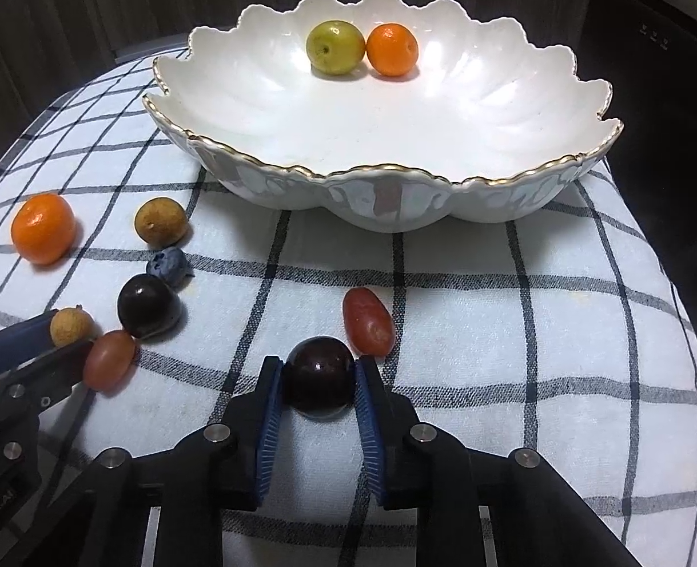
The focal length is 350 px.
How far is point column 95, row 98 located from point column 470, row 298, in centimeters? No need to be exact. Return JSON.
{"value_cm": 40}
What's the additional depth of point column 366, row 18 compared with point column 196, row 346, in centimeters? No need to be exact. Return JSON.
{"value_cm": 12}
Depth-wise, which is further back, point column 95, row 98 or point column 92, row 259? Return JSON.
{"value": "point column 95, row 98"}
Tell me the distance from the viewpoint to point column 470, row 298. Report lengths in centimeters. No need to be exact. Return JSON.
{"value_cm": 15}
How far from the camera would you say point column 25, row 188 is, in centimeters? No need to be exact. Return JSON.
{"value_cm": 19}
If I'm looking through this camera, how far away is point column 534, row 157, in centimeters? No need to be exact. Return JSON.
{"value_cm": 18}
